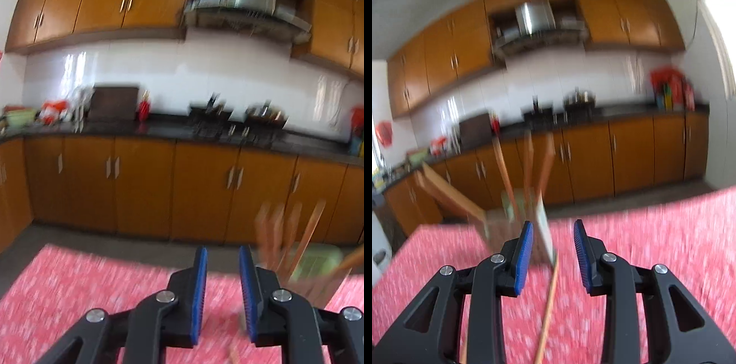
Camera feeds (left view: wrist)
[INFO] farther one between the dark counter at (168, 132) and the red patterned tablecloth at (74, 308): dark counter
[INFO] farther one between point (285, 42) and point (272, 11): point (285, 42)
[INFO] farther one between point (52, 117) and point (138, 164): point (52, 117)
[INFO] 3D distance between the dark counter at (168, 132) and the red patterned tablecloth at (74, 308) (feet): 4
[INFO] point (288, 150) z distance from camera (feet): 4
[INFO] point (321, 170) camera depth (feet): 4
